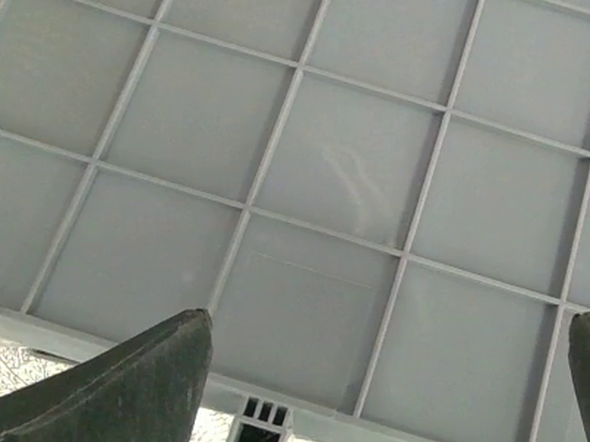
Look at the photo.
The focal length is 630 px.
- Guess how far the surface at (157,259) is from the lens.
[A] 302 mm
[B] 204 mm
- [B]
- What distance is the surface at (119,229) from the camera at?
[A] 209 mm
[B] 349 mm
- [A]
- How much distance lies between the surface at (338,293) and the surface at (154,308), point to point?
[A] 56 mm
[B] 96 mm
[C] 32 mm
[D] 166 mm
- [A]
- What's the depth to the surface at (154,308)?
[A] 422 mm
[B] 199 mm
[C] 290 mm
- [B]
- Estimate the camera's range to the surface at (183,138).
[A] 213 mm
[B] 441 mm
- [A]
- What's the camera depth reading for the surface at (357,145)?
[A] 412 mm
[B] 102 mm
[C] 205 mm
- [C]
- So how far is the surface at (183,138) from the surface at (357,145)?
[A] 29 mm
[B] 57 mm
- [B]
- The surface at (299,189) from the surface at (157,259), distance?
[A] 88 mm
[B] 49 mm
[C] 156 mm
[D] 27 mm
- [B]
